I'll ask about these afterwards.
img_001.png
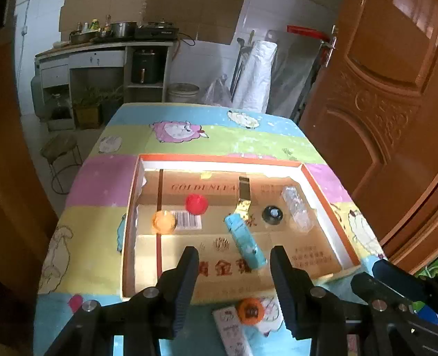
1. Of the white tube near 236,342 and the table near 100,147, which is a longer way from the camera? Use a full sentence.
Between the white tube near 236,342 and the table near 100,147, the one lying at greater depth is the table.
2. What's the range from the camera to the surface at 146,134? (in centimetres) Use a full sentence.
The camera is separated from the surface at 146,134 by 43.9 cm.
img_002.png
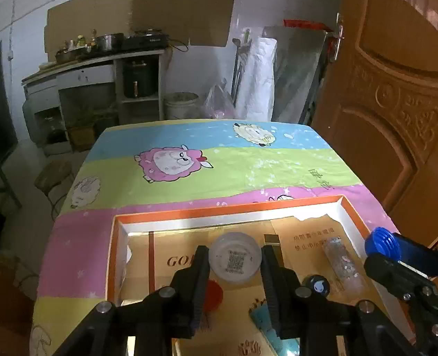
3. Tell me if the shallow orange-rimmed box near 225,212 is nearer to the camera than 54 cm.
yes
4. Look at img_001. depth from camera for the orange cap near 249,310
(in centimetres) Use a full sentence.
The distance from the camera to the orange cap near 249,310 is 18.9 cm.
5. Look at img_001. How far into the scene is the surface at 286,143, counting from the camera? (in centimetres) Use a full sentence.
The estimated depth of the surface at 286,143 from the camera is 52.1 cm.
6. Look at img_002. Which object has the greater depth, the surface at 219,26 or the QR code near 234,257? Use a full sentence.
Out of the surface at 219,26 and the QR code near 234,257, the one further from the camera is the surface at 219,26.
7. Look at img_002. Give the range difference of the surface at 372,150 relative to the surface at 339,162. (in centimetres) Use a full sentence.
The surface at 372,150 is farther from the camera than the surface at 339,162 by 19.0 cm.
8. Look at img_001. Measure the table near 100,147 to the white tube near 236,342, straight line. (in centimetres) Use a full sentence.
The table near 100,147 and the white tube near 236,342 sit about 39.9 cm from each other.
